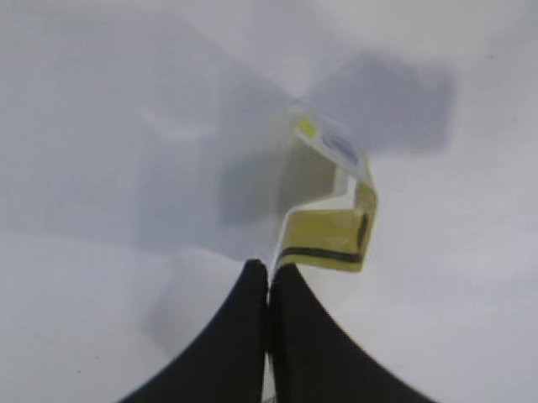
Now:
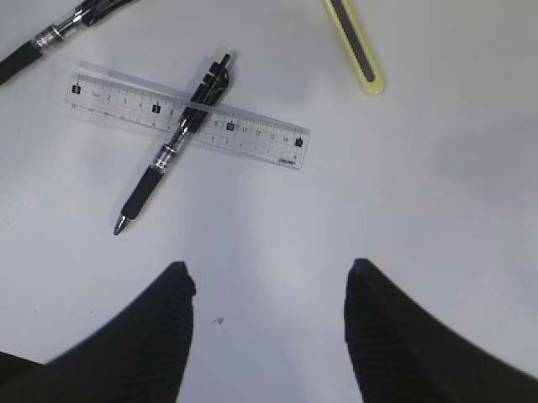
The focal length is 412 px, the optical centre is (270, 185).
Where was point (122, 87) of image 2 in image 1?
out of view
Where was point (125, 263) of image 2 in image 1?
out of view
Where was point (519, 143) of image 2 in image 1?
[453, 20]
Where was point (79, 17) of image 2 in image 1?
out of view
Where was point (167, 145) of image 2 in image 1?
out of view
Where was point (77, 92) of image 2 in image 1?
out of view
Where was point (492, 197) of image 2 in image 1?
[399, 157]
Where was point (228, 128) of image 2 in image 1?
out of view
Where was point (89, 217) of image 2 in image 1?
out of view
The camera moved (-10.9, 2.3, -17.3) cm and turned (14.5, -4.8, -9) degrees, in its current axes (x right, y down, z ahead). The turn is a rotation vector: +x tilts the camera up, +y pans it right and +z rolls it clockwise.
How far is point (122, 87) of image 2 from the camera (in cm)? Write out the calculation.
In image 1: out of view, so can't triangulate
Depth by eye ≈ 27.1 cm
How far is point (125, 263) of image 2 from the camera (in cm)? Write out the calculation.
In image 1: out of view, so can't triangulate
Depth by eye ≈ 30.1 cm
